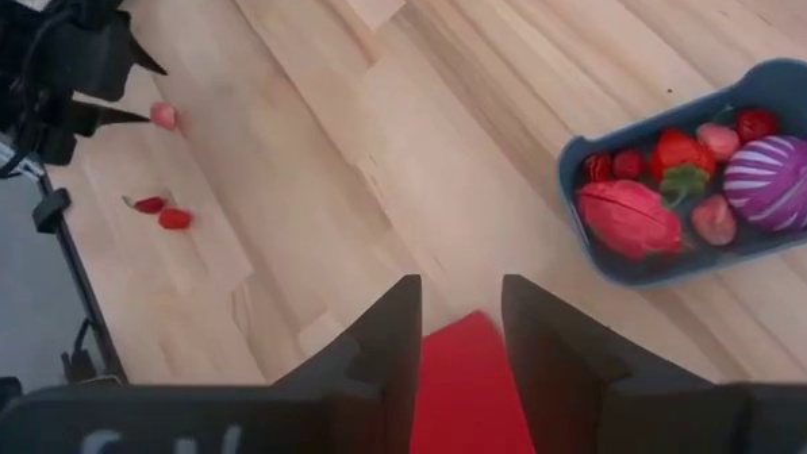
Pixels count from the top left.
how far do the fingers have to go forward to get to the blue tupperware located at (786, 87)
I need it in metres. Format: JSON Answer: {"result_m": 0.176}
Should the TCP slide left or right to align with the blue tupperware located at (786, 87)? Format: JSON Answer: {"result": "right"}
